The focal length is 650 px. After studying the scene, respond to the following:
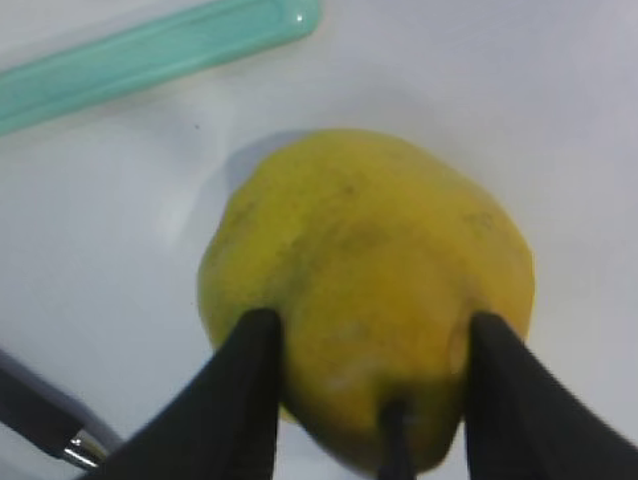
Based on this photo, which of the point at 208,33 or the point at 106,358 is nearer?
the point at 208,33

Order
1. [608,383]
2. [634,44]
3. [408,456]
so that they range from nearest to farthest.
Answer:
[408,456] < [634,44] < [608,383]

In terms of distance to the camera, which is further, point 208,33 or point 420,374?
point 208,33

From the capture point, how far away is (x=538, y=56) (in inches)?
6.35

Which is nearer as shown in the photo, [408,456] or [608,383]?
[408,456]

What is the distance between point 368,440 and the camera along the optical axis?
0.331 ft

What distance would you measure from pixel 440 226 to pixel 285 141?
66mm

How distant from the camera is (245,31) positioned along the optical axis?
16.2cm

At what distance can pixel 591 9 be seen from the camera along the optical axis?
0.515 feet

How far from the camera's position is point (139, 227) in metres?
0.185

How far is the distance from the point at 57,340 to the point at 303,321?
0.115 meters

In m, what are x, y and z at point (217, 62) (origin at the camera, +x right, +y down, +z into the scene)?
(-0.026, -0.045, 0.166)

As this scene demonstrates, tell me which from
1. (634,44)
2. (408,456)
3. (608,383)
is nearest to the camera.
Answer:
(408,456)

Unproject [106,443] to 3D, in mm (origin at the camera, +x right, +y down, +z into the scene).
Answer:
(-62, 59, 202)

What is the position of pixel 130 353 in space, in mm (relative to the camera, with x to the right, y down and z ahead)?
(-54, 32, 195)

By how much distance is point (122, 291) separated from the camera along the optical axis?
19.0 cm

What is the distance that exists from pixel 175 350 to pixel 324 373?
99 mm

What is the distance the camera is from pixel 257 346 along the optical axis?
0.106m

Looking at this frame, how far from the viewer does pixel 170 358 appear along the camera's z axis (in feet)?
0.635

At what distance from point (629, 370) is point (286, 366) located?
0.115m

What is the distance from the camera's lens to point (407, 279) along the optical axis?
4.26 inches

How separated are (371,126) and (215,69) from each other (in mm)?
44
